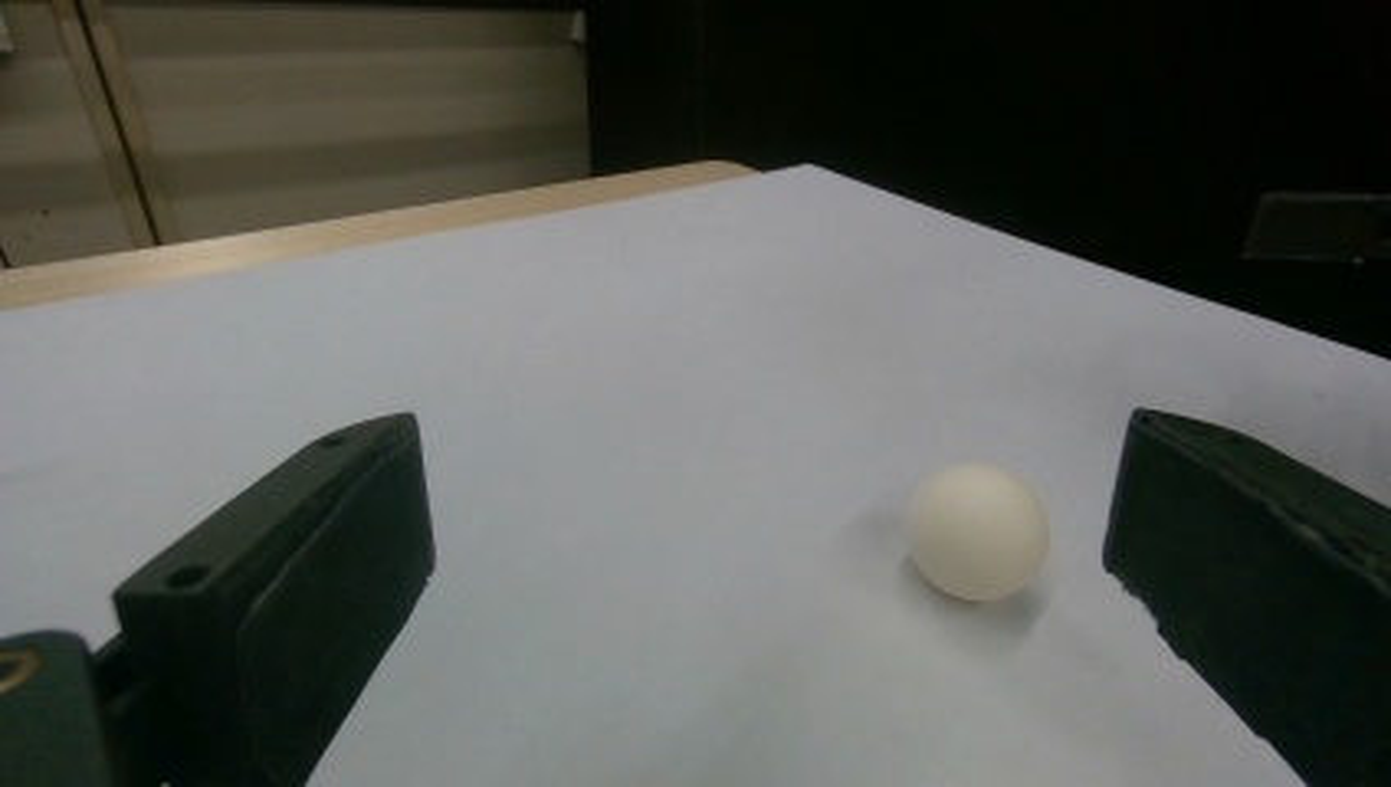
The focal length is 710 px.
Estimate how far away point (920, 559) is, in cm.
20.7
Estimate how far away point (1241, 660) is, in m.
0.067
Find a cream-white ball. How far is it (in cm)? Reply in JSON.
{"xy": [979, 519], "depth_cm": 19.5}
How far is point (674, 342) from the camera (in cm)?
33.0
